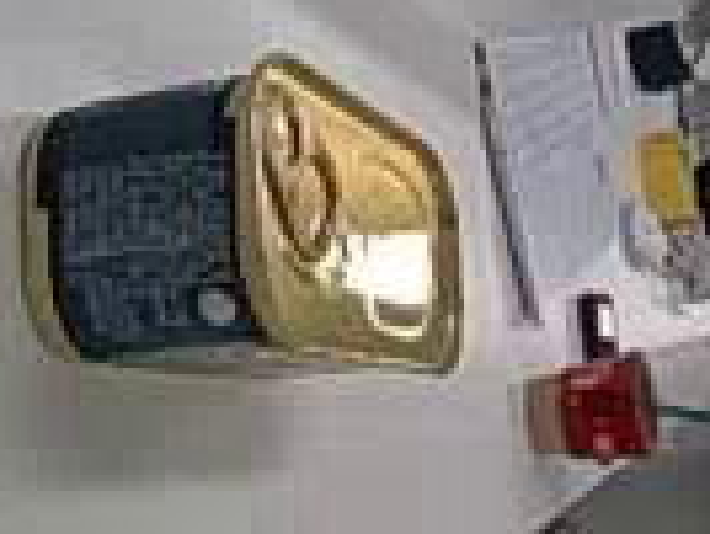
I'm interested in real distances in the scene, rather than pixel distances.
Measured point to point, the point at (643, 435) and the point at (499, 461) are 14.7 inches apart.
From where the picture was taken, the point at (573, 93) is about 42.3 inches away.
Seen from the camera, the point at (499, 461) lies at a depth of 17.7 inches.
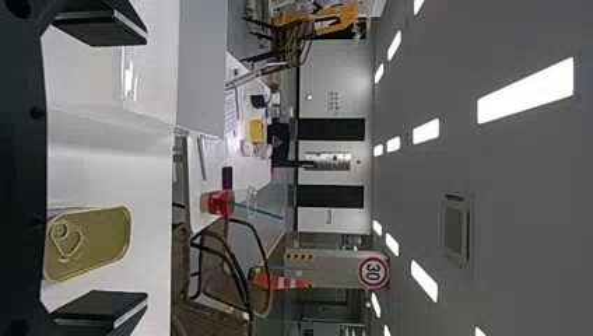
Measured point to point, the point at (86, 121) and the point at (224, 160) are 29.8 inches apart.
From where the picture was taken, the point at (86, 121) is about 12.8 inches away.
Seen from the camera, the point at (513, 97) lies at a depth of 104.6 inches.
